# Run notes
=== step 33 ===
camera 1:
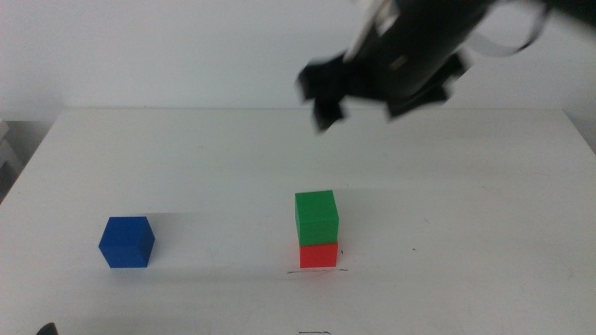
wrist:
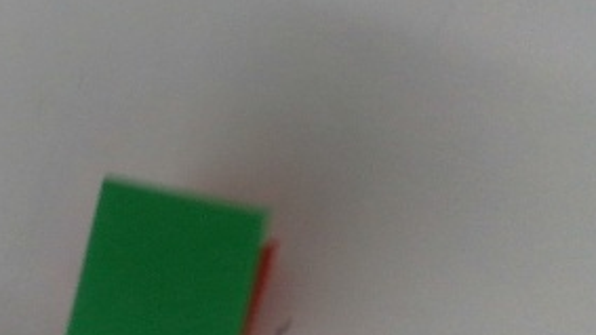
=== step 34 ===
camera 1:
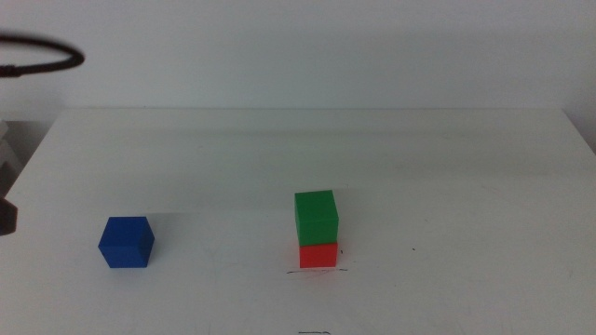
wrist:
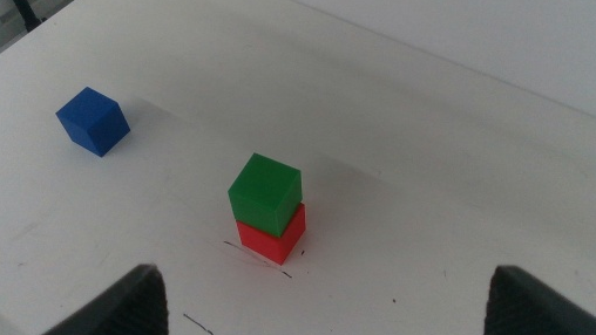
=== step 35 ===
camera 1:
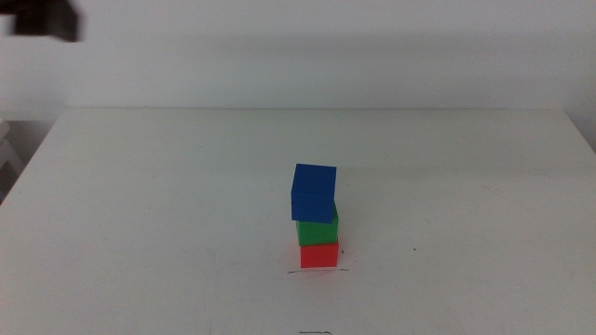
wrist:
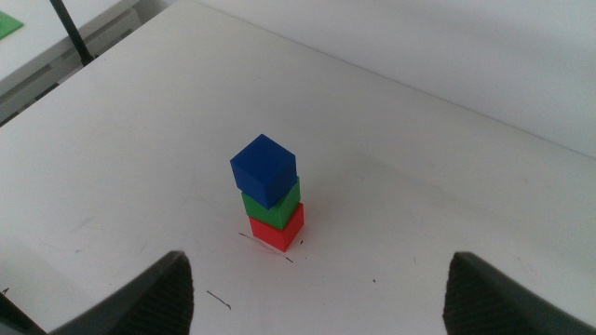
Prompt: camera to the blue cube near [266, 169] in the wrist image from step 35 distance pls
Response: 43.4 cm.

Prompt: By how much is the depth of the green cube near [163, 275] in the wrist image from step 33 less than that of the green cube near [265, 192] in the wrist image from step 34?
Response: 21.6 cm.

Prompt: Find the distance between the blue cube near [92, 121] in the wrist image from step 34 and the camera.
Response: 59.4 cm.

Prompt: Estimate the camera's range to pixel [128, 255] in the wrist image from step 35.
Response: 54.6 cm.

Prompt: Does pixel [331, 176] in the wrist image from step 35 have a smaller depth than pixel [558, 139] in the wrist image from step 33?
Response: No.

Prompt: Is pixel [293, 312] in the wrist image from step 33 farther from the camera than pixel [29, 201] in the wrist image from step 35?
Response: No.

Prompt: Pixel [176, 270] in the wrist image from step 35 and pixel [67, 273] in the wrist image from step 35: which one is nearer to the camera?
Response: Pixel [176, 270] in the wrist image from step 35.

